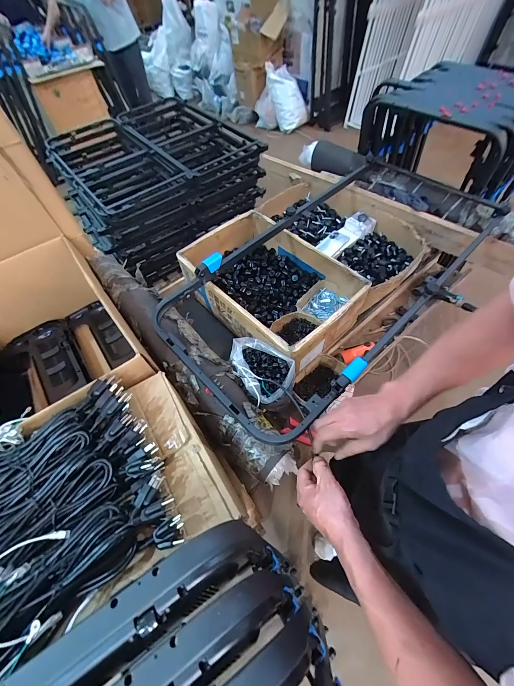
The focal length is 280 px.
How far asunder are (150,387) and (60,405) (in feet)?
0.55

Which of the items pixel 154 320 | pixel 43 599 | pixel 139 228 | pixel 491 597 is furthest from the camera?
pixel 139 228

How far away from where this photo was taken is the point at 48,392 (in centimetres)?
84.5

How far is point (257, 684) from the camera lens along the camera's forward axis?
11.51 inches

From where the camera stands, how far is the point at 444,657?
12.27 inches

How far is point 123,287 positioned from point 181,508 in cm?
62.6

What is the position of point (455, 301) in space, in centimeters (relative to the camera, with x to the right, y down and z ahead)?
(65.9, -13.9, 94.4)

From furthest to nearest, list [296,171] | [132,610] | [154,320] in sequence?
[296,171] > [154,320] > [132,610]

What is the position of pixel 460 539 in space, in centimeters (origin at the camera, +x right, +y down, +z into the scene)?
(19.4, 18.7, 27.1)

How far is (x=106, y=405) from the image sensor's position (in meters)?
0.53

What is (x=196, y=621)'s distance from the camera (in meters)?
0.31

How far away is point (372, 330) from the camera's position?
0.99 m

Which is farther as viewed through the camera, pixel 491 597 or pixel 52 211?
pixel 52 211

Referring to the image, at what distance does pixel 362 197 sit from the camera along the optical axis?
1088mm

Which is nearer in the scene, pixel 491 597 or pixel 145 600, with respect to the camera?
pixel 491 597

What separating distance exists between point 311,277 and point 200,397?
58.1 centimetres

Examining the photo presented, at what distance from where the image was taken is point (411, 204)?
98.9cm

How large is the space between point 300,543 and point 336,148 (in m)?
1.74

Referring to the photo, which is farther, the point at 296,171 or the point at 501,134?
the point at 296,171

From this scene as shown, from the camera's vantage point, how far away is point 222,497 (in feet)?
1.61

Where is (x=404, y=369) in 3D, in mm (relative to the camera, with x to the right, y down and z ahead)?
(768, 136, 1481)

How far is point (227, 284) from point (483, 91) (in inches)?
40.61

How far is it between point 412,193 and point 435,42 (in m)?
0.94
